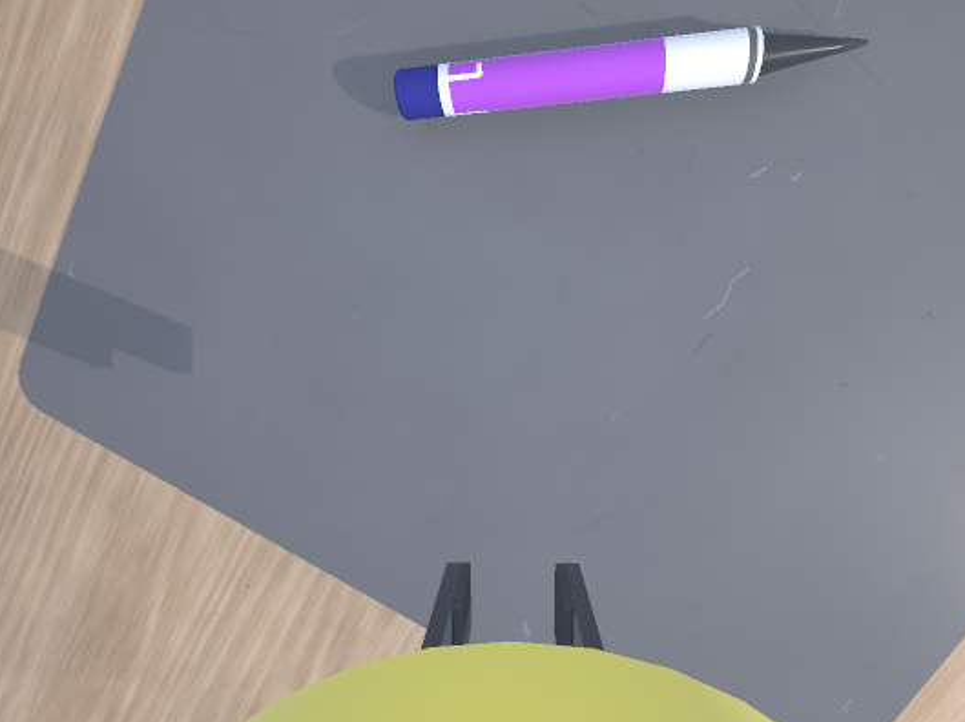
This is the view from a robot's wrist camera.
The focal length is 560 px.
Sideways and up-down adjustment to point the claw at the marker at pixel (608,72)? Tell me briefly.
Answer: 27 millimetres to the right and 133 millimetres up.
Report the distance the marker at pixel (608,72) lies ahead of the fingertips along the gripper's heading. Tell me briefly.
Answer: About 51 millimetres, forward only.
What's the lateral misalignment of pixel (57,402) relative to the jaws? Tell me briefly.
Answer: About 173 millimetres to the left.
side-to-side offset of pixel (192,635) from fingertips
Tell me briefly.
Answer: Looks like 129 millimetres to the left.
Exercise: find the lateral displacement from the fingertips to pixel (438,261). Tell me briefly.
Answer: About 25 millimetres to the left.
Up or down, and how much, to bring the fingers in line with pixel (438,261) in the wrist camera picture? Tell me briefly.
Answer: It's 83 millimetres up.
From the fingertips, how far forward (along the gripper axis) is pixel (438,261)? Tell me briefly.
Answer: Approx. 73 millimetres.
